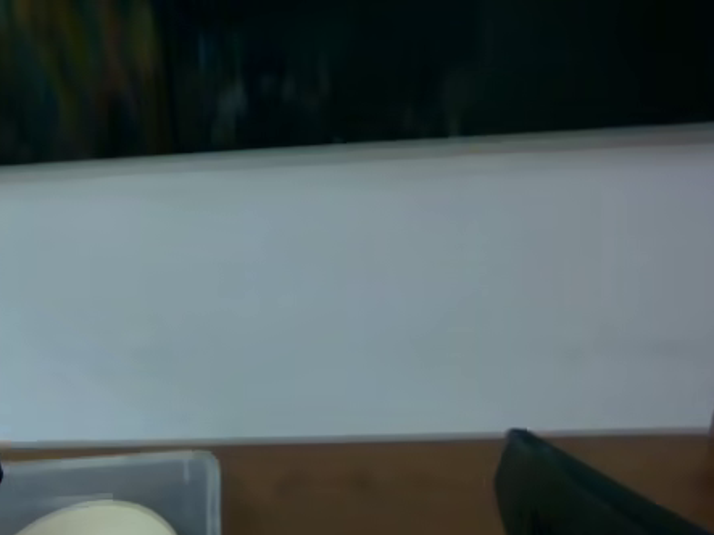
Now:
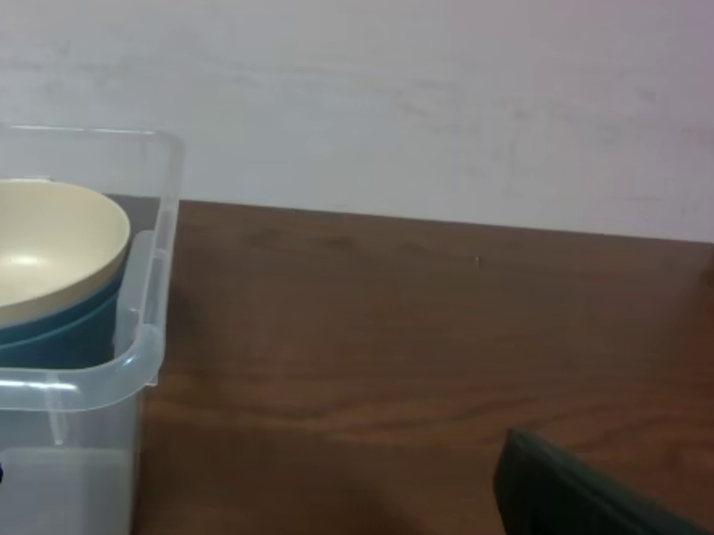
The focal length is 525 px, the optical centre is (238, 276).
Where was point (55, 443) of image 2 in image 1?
out of view
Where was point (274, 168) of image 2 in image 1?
[294, 411]
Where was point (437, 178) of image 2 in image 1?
[437, 403]
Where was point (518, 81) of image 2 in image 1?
[488, 323]
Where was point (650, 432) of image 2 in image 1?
out of view
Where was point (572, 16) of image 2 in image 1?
[520, 274]
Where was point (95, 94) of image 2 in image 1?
[137, 372]
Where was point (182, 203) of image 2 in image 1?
[218, 446]
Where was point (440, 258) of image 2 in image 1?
[451, 488]
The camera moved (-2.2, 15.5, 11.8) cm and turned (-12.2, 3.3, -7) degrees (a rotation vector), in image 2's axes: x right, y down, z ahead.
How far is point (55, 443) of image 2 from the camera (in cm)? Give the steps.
In image 1: out of view, so can't triangulate
Depth ~ 18.5 cm
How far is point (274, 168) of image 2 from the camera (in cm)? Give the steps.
In image 1: (294, 411)
Lens distortion: small
With the camera's turn undone = (294, 411) rotated by (12.2, -3.3, 7) degrees = (253, 300)
Shift in y = 300 - 168 = 132 px
Pixels from centre = 300 - 276 = 24 px
Depth = (focal length * move down - pixels from centre * move ahead) / shift = (525 * 15.5 - 24 * 11.8) / 132 = (8137.5 - 283.2) / 132 = 7854.3 / 132 = 59.5 cm
